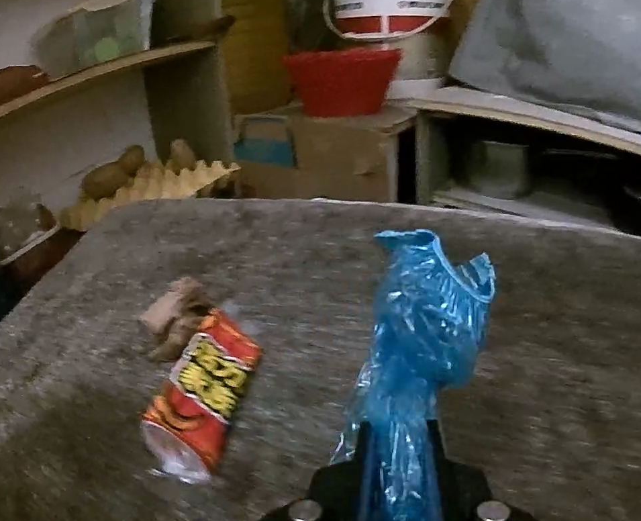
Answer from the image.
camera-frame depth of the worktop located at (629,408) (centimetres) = 17.1
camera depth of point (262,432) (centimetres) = 20.2
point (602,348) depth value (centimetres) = 21.3
